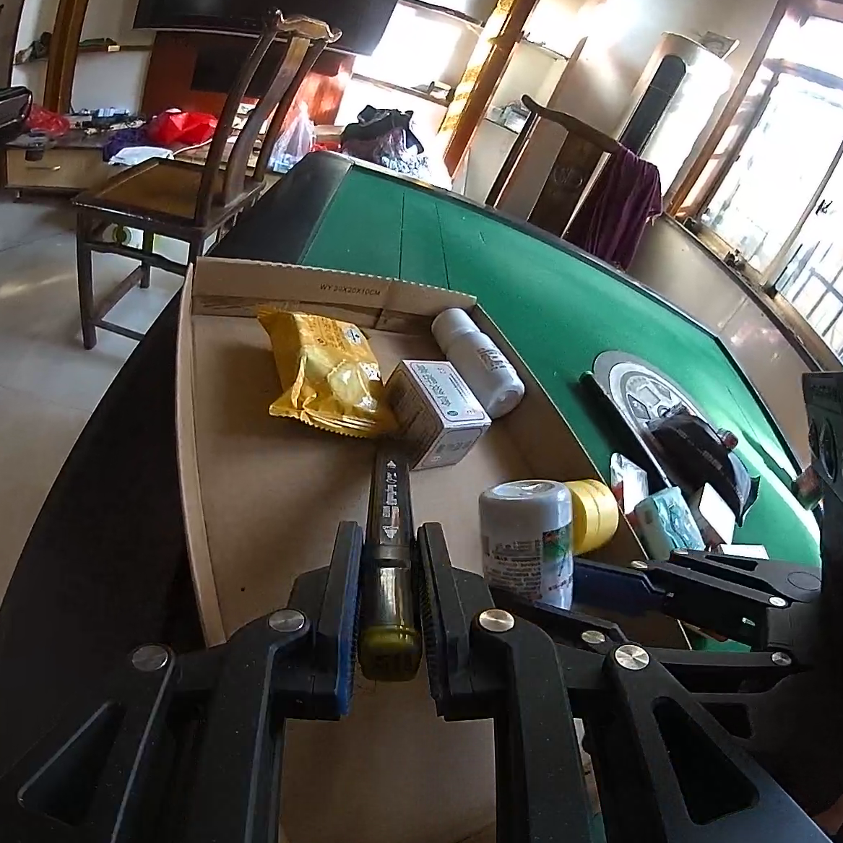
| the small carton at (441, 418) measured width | 42 mm |
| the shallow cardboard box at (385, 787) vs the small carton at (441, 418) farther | The small carton |
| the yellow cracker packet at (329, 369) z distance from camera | 212 mm |
